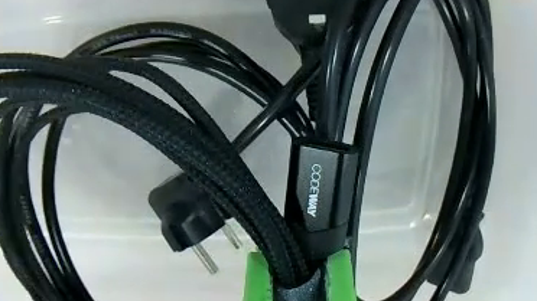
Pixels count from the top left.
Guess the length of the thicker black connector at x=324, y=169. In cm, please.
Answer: ~3.2cm.
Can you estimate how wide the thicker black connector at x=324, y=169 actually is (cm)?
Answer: ~1.8cm.
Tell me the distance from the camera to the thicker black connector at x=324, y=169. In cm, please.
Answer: ~13.8cm.
